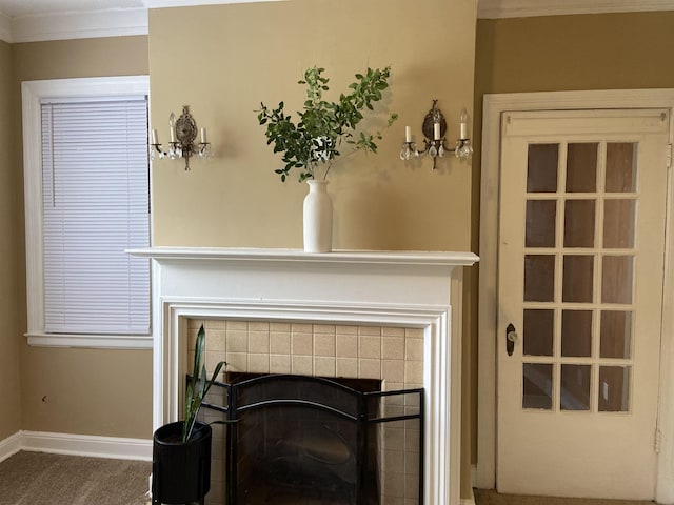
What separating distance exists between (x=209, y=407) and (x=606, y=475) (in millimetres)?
2054

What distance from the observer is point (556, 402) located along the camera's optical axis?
2.33 meters

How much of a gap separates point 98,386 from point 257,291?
1388mm

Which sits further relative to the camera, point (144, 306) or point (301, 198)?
point (144, 306)

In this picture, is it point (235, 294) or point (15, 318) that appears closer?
point (235, 294)

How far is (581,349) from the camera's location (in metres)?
2.33

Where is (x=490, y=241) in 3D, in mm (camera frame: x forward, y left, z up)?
(2318, -797, 58)

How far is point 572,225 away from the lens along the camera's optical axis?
2.29m

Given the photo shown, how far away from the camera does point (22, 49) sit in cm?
260

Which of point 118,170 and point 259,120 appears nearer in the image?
point 259,120

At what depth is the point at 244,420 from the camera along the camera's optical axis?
2.07 meters

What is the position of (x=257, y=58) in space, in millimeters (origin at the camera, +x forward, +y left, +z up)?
(2066, 369, 901)

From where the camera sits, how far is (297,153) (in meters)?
1.87

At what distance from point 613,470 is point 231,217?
7.66 feet

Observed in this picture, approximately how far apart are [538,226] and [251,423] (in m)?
1.73

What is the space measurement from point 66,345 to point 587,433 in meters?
2.97

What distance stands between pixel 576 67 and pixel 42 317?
3.29 metres

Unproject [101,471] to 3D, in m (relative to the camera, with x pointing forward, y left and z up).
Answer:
(2.51, 1.33, -1.24)

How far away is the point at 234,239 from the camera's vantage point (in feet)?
6.95

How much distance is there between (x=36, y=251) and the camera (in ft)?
8.70

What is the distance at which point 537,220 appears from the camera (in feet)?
7.57
